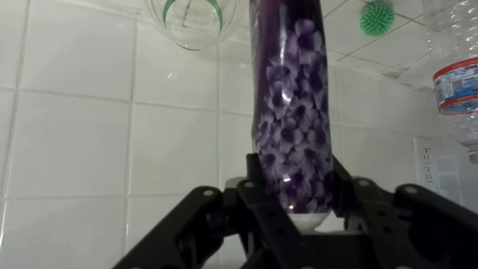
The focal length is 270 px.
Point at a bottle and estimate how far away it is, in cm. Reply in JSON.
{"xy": [291, 125], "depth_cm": 13.9}
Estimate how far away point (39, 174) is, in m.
0.28
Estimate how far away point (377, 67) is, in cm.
49.9
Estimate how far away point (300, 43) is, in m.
0.14
